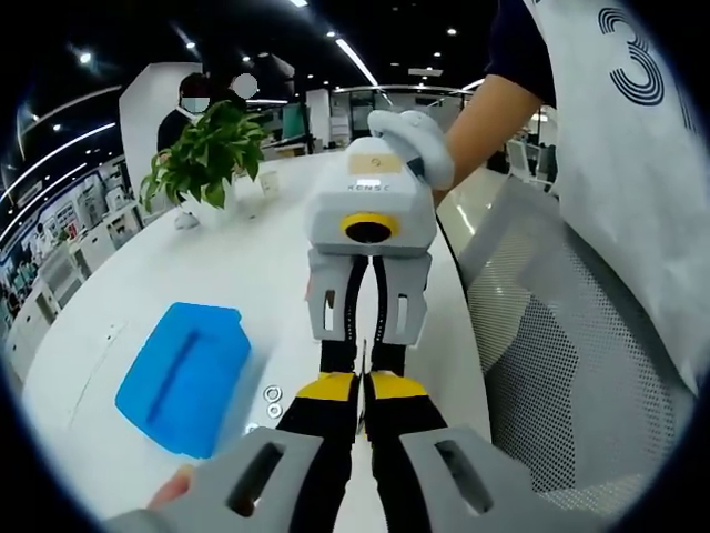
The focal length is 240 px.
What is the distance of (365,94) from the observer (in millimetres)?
5048

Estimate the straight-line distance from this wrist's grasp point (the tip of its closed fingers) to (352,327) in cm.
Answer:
4.7

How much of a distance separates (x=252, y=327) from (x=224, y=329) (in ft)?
0.139

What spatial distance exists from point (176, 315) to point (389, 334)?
27.5 cm

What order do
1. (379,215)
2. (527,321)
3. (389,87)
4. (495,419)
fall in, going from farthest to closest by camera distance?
(389,87) → (527,321) → (495,419) → (379,215)

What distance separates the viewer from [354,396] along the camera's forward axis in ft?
0.296

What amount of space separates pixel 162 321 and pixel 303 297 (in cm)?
20.1

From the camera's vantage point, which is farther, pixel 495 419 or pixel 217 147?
pixel 217 147

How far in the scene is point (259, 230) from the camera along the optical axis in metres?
0.516

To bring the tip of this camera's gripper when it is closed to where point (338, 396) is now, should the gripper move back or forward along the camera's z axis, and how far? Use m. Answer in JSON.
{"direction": "back", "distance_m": 0.029}

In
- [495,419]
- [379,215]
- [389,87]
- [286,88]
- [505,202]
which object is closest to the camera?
[379,215]

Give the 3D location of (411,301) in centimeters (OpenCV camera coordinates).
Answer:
(3.4, 2.2, 15.0)

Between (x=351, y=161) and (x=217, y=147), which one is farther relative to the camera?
(x=217, y=147)

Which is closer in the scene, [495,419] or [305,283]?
[495,419]

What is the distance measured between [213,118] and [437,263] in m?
0.660

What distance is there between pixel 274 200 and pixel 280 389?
622 mm

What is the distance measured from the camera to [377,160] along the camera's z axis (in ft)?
0.350

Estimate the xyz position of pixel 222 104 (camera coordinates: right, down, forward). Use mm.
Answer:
(-367, -435, 433)

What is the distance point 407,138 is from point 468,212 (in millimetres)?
2694

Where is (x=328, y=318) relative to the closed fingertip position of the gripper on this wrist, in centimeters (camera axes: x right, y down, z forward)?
(-2.4, -2.4, 4.2)

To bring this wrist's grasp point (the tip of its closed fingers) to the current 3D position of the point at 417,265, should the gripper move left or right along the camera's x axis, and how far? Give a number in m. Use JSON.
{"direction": "right", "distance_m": 0.036}

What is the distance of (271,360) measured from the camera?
0.765ft

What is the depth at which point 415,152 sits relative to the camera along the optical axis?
11.1cm

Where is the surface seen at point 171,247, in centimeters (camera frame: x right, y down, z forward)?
(-53.4, -5.8, 50.7)

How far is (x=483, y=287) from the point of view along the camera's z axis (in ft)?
1.043

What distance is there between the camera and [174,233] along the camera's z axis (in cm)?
58.6

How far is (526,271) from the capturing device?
0.820ft
